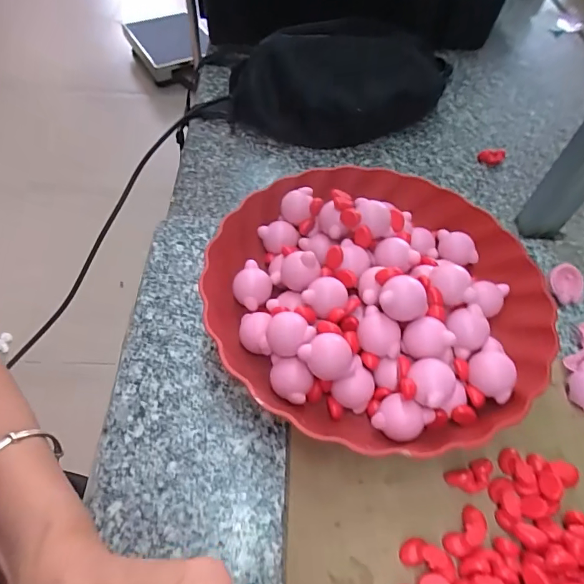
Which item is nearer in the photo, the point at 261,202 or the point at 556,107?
the point at 261,202

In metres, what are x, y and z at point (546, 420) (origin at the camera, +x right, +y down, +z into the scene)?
(0.181, 0.092, 0.315)

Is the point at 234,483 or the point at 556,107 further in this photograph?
the point at 556,107

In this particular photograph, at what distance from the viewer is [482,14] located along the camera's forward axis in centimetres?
64.8

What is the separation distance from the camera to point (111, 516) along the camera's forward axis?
262 mm

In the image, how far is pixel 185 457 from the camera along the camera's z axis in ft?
0.930

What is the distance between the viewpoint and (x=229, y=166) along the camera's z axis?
0.486m

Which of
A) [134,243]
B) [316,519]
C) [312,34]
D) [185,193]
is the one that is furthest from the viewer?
[134,243]

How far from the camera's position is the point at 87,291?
1267 millimetres

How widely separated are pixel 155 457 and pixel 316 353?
0.123 m

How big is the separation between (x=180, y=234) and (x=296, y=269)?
0.431 ft

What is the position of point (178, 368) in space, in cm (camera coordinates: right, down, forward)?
(-8.2, 5.5, 31.9)

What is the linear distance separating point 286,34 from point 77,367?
3.130ft

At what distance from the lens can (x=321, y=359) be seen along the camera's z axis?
28.0 centimetres

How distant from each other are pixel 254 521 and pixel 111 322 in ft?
3.726

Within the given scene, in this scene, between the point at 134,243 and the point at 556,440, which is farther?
the point at 134,243

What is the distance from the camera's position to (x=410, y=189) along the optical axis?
396 millimetres

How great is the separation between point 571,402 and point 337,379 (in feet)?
0.583

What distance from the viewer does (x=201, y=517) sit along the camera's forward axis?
0.265 metres

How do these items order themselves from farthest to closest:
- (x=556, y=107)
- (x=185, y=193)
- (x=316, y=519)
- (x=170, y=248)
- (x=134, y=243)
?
1. (x=134, y=243)
2. (x=556, y=107)
3. (x=185, y=193)
4. (x=170, y=248)
5. (x=316, y=519)

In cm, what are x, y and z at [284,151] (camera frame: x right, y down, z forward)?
(-0.8, -15.9, 50.1)

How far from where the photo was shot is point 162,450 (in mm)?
285

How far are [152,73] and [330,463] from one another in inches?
81.77
